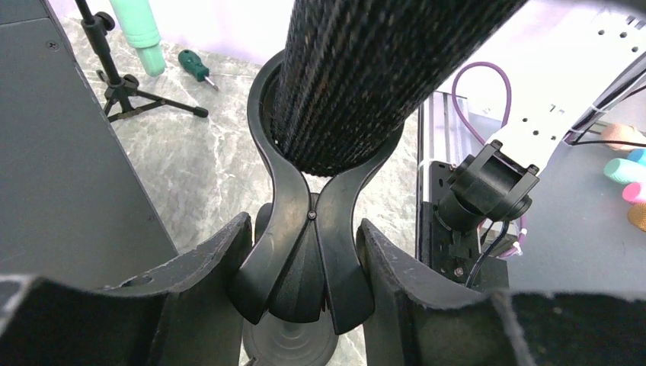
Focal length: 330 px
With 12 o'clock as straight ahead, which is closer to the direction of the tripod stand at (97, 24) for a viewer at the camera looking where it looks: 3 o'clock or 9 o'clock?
9 o'clock
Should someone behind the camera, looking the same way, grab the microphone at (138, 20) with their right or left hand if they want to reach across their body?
right
